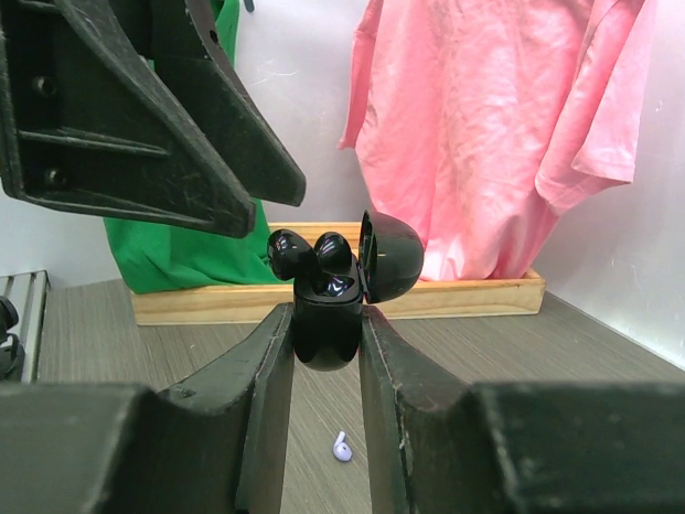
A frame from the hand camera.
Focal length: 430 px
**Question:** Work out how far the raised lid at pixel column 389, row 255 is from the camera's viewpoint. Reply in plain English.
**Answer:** Maybe 12.0 cm.

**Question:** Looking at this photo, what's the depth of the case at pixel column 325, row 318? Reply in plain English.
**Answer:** I'd estimate 11.9 cm.

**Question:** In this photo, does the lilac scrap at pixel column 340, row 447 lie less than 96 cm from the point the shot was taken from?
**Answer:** yes

